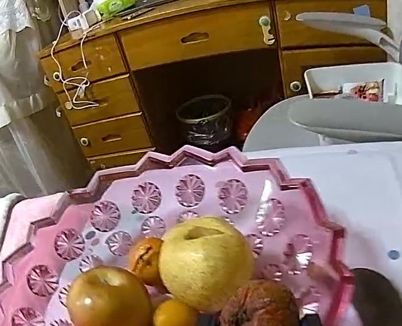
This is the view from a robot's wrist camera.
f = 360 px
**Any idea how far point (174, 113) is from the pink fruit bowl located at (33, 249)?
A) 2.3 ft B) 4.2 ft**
B)

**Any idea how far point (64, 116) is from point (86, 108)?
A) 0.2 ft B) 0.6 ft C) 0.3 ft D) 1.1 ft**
B)

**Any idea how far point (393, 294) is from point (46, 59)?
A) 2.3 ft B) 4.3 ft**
B)

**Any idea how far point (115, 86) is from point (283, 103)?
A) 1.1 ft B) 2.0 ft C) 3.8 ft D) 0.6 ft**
B)

